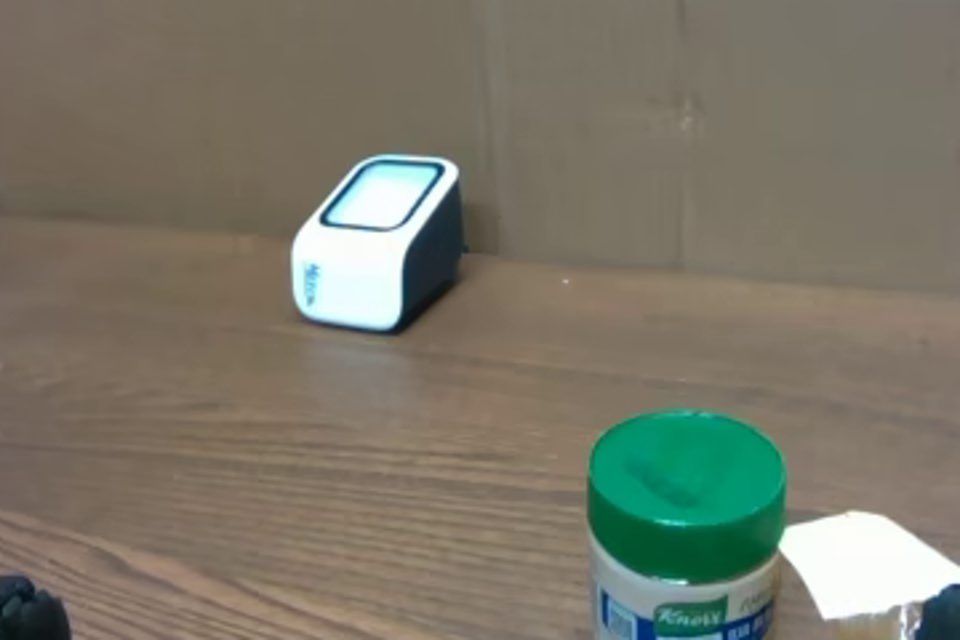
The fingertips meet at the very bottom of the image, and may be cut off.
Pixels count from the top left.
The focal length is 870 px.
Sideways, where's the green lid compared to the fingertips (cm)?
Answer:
5.9 to the right
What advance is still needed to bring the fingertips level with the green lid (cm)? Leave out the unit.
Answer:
16.4
